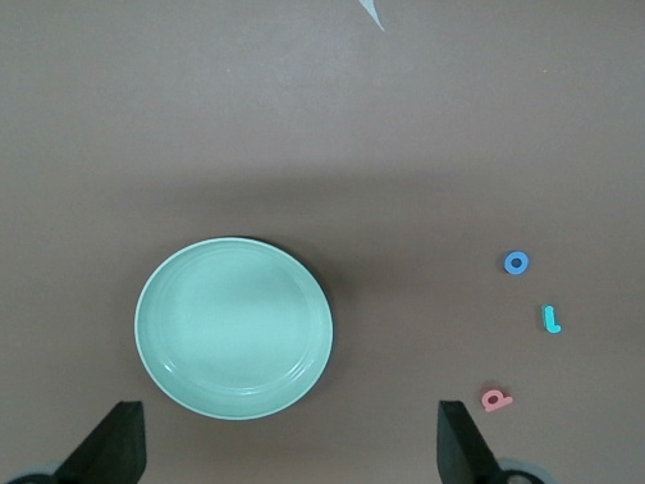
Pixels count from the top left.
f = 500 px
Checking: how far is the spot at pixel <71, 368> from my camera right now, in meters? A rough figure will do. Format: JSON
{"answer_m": 0.53}
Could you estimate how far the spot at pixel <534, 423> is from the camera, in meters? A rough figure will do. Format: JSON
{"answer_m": 0.57}
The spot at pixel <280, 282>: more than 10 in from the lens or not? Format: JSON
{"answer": true}
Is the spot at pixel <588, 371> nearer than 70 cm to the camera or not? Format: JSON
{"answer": true}
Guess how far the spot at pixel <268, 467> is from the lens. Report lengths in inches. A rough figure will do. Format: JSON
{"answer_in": 22}
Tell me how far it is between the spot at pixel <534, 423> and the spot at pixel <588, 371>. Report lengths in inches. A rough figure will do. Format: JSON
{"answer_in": 3}
